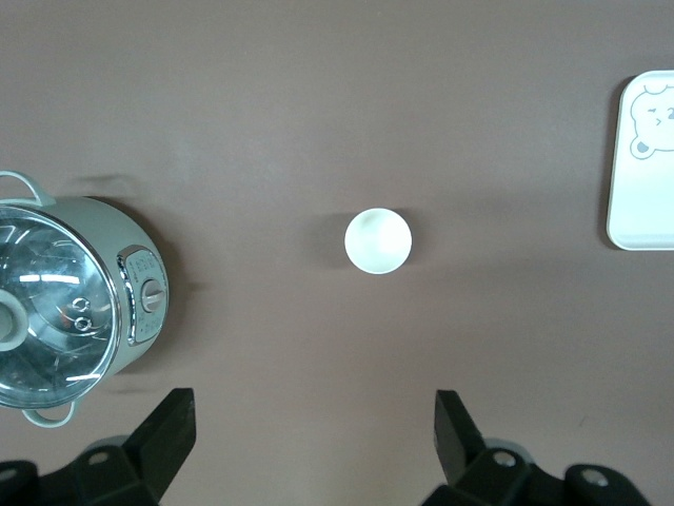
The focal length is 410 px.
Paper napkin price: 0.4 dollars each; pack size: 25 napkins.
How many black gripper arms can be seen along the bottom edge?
Two

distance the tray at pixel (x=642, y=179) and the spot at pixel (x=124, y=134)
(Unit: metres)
0.688

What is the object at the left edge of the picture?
An electric cooking pot with a glass lid

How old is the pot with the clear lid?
The photo can't show how old the pot is.

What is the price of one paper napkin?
0.4 dollars

